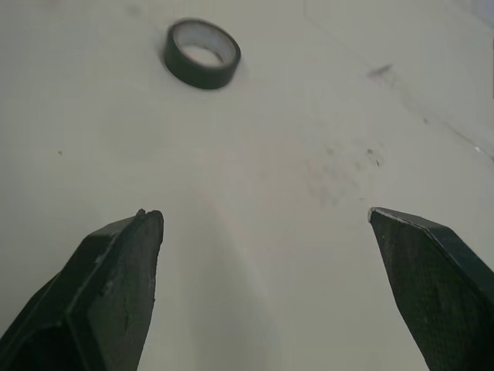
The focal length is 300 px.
The breadth of the tape roll is about 4.6 centimeters.
Looking through the camera, the tape roll is about 20.0 centimeters away.
